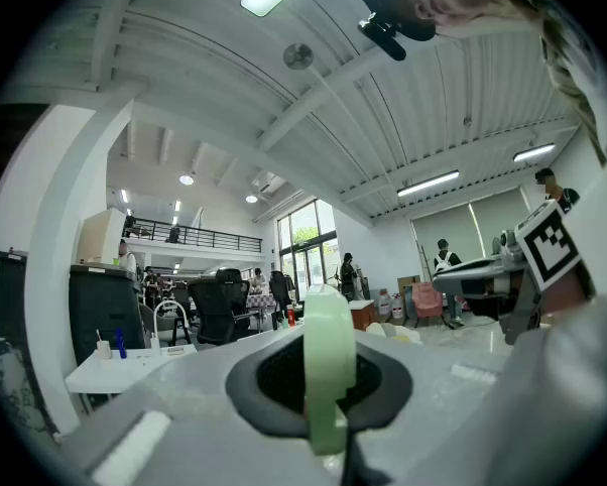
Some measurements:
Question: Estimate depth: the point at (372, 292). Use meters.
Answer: approx. 4.01 m

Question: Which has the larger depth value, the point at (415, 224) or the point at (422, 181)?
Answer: the point at (415, 224)

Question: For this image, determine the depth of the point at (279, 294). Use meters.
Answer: approx. 2.29 m

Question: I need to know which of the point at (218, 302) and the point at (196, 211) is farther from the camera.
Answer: the point at (196, 211)

